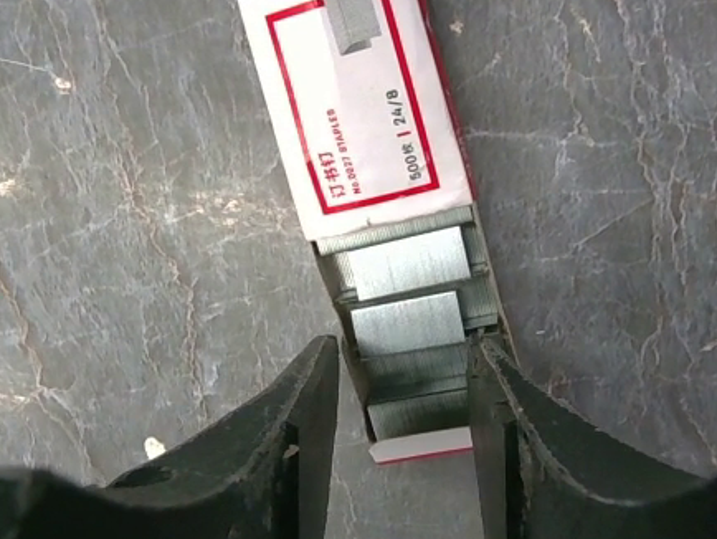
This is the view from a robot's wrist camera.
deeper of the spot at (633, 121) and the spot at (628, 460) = spot at (633, 121)
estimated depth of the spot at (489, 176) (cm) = 14.6
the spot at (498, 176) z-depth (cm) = 14.6
